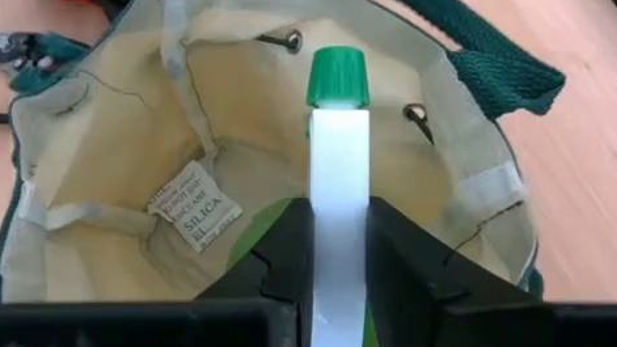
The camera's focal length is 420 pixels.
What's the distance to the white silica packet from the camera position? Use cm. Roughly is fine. approximately 23cm
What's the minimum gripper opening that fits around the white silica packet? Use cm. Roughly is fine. approximately 4cm
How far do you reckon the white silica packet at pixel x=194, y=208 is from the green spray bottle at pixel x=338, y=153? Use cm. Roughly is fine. approximately 15cm
